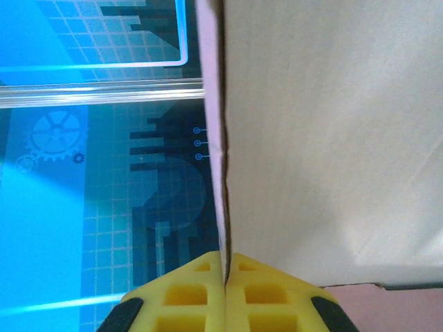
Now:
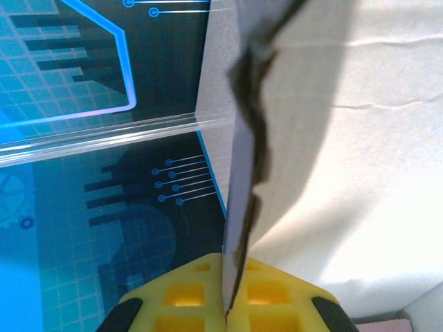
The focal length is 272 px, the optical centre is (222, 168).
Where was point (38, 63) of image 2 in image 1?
[101, 8]
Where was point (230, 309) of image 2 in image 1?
on the gripper
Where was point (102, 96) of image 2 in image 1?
[155, 48]
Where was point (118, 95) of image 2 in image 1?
[171, 49]
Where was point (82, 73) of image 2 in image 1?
[139, 22]
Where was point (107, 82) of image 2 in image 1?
[162, 34]
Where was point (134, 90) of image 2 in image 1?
[187, 45]
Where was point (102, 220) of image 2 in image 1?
[141, 167]
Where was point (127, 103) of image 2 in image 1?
[179, 58]
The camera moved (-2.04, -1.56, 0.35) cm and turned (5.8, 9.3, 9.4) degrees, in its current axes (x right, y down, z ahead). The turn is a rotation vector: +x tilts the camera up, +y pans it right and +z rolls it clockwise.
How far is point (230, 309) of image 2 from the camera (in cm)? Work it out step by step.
Match in image 1: it moves with the camera, so can't triangulate
Estimated depth ≈ 5.9 cm
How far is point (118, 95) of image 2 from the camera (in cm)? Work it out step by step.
Match in image 1: (171, 49)
Lens distortion: small
Without the rotation = (171, 49) rotated by (-5.8, -9.3, -9.4) degrees = (109, 89)
Disparity in x = 109 - 118 = -9 px, too small to triangulate
Estimated depth ≈ 60.5 cm
